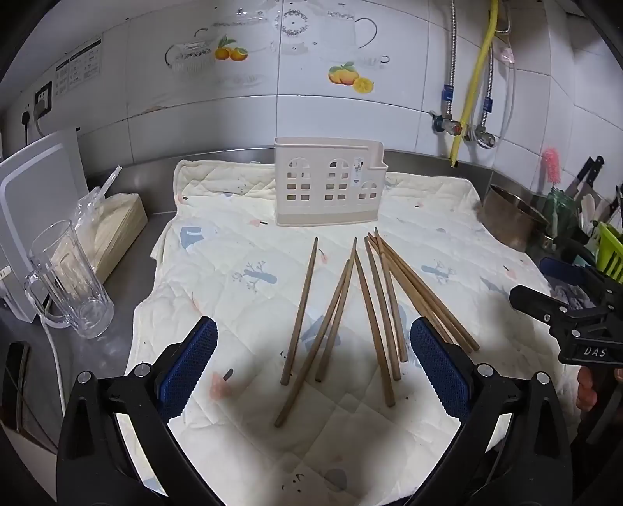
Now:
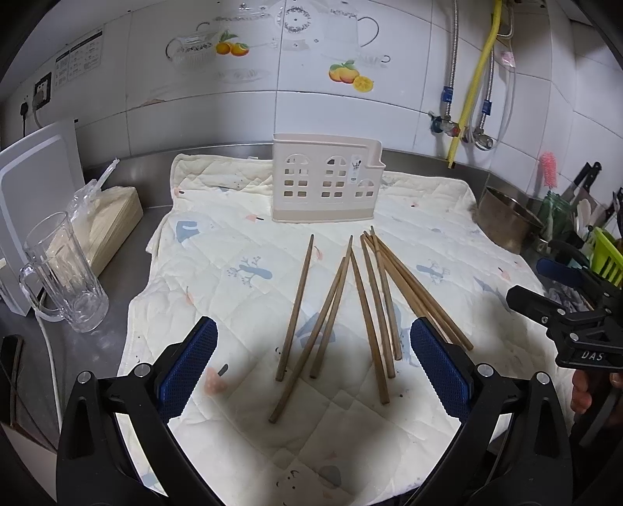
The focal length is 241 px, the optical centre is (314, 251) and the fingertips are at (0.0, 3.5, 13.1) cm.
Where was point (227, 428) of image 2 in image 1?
[232, 432]
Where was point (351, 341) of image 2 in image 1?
[356, 344]
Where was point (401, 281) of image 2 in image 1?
[406, 282]
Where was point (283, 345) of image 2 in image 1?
[288, 349]
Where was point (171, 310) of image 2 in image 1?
[176, 316]
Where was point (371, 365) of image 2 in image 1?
[376, 367]
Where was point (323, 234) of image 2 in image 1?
[327, 237]
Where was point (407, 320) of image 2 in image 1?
[411, 321]
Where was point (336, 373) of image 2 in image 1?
[341, 376]
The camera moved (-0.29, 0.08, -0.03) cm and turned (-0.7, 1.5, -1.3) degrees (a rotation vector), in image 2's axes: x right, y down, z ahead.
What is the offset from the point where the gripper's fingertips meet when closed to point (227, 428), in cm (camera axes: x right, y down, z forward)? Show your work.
Match in image 1: (232, 432)
Lens distortion: too large to triangulate
Estimated depth: about 14.8 cm
Right of the camera: about -7.1 cm
Down from the camera: about 14.5 cm
Offset = (right, down, depth) - fingertips = (-7.1, 14.5, 14.8) - (0.0, 3.5, 13.1) = (-7.1, 11.0, 1.7) cm
Would the fingertips close on that exact spot? no
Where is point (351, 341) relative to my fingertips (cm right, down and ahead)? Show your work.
Match in image 1: (356, 344)
Lens distortion: small
Without the rotation = (356, 344) rotated by (0.7, -1.5, 1.3) degrees = (347, 341)
Shift in x = 347 - 351 = -4 px, too small to triangulate
Estimated depth: about 23.7 cm
Right of the camera: about 3.8 cm
Down from the camera: about 9.3 cm
Offset = (right, down, depth) - fingertips = (3.8, 9.3, 23.7) - (0.0, 3.5, 13.1) = (3.8, 5.8, 10.6) cm
Would the fingertips close on that exact spot? no
